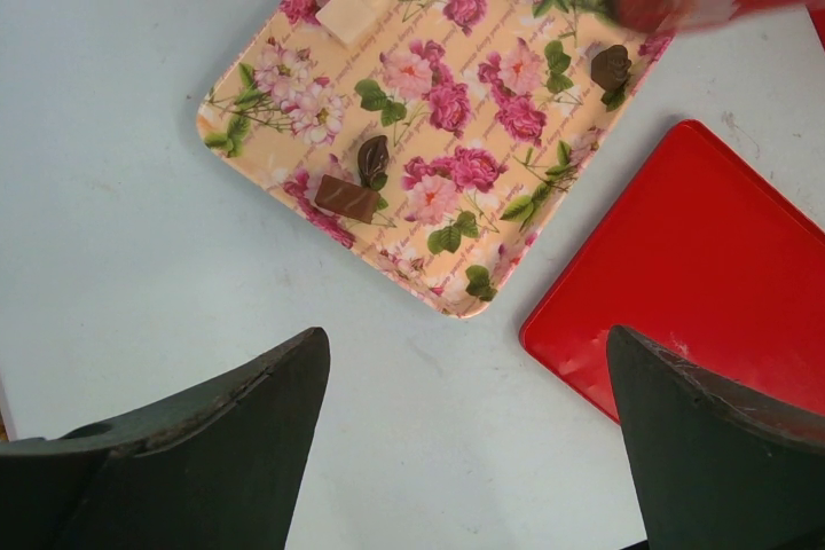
What lateral correction lines the TCP up with the flower-print tray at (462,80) in millimeters? No need to be exact.
Answer: 5 millimetres left.
tcp to the flower-print tray along the approach axis, how far
(a) 402 millimetres
(b) 713 millimetres
(c) 227 millimetres
(d) 1265 millimetres
Answer: (c) 227 millimetres
